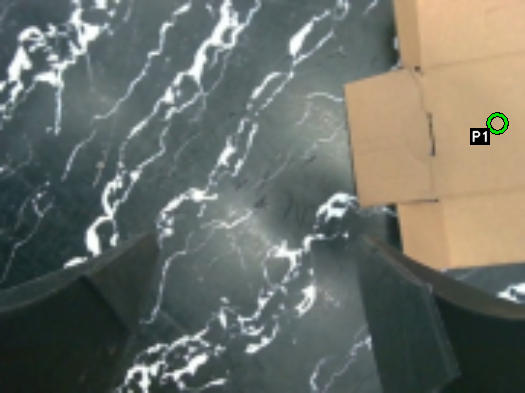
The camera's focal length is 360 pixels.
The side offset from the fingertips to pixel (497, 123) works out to 0.163 meters right.
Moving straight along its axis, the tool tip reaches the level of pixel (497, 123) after 0.109 meters.
